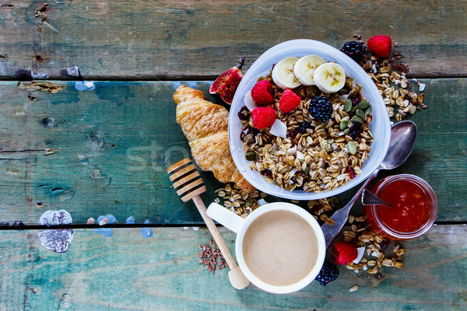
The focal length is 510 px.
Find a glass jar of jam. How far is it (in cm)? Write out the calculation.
Pixel: (403, 207)
Opposite edges: (368, 224), (433, 192)
Span in pixels = sqrt((433 - 368)**2 + (224 - 192)**2) = 72 px
Actual span ~ 7.4 cm
Distance = focal length * actual span / span in pixels = 510 * 7.4 / 72 = 52.4 cm
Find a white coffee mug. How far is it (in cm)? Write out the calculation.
Pixel: (246, 224)
Opposite edges: (208, 207), (319, 269)
Span in pixels = sqrt((319 - 208)**2 + (269 - 207)**2) = 127 px
Actual span ~ 12.5 cm
Distance = focal length * actual span / span in pixels = 510 * 12.5 / 127 = 50.2 cm
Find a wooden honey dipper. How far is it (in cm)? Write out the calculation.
Pixel: (192, 192)
Opposite edges: (177, 162), (244, 287)
Span in pixels = sqrt((244 - 177)**2 + (287 - 162)**2) = 142 px
Actual span ~ 14.9 cm
Distance = focal length * actual span / span in pixels = 510 * 14.9 / 142 = 53.5 cm
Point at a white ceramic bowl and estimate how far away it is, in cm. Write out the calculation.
Pixel: (352, 71)
Opposite edges: (230, 110), (387, 118)
Span in pixels = sqrt((387 - 230)**2 + (118 - 110)**2) = 157 px
Actual span ~ 15.9 cm
Distance = focal length * actual span / span in pixels = 510 * 15.9 / 157 = 51.6 cm
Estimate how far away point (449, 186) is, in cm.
54.4
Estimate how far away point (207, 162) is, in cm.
51.6
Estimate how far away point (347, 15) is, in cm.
54.5
